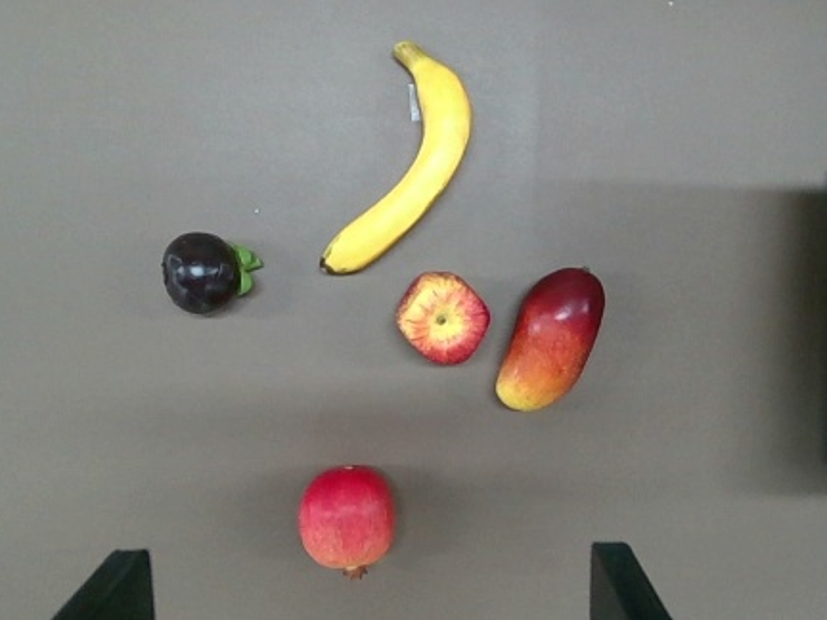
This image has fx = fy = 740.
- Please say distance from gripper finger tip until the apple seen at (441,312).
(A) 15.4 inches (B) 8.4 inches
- A
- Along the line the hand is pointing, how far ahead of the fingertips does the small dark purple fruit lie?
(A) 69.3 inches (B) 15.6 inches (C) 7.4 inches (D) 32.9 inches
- B
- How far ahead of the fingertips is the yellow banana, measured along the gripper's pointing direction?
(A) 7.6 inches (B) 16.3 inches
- B
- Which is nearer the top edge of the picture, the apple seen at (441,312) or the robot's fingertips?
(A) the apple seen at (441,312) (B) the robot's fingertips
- A
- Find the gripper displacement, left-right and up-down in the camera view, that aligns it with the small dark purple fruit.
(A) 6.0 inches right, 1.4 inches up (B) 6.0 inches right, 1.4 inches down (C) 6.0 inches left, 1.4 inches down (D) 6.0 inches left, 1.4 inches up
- D
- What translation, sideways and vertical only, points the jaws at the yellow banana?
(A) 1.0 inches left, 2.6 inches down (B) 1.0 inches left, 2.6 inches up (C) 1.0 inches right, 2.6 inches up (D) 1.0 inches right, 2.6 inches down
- B
